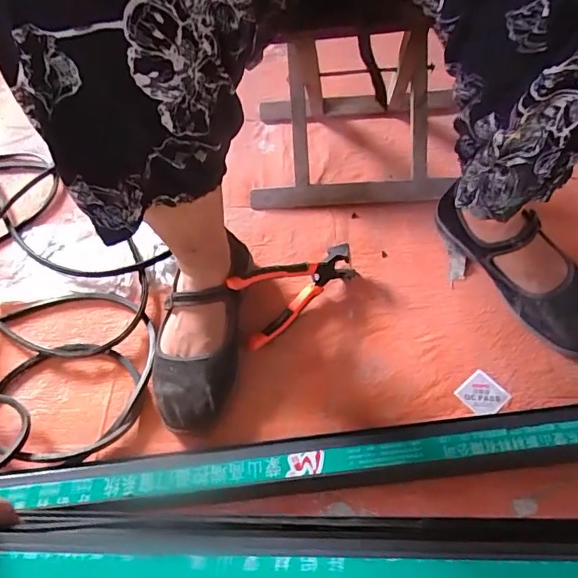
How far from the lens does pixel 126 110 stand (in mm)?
278

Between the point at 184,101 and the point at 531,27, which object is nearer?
the point at 531,27

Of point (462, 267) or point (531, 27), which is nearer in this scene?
point (531, 27)

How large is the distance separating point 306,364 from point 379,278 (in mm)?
150

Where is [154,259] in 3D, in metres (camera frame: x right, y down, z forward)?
(-0.179, -0.040, 0.662)

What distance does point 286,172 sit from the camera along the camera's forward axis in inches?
30.70

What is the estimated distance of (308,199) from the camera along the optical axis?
0.71 metres

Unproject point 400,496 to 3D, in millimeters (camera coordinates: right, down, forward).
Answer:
(104, 194, 462)

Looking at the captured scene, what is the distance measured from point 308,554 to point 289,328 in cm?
29.7

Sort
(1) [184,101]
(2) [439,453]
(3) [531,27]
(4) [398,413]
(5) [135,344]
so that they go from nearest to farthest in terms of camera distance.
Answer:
(3) [531,27]
(1) [184,101]
(2) [439,453]
(4) [398,413]
(5) [135,344]

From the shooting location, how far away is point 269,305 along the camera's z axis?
23.84 inches

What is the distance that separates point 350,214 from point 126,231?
0.40 metres

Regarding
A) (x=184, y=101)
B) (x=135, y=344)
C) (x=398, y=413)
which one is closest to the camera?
(x=184, y=101)

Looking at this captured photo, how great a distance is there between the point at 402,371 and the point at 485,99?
1.029ft

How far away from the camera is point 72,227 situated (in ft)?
2.41

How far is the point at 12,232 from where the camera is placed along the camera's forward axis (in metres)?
0.72

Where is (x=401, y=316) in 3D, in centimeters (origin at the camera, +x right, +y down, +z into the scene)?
(13.4, 3.3, 59.2)

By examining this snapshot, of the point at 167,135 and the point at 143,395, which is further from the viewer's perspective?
the point at 143,395

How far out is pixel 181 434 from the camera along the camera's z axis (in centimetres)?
52.0

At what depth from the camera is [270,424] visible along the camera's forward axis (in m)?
0.52

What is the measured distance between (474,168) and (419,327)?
0.26 metres

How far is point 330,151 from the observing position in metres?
0.77

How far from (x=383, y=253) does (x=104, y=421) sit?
15.52 inches
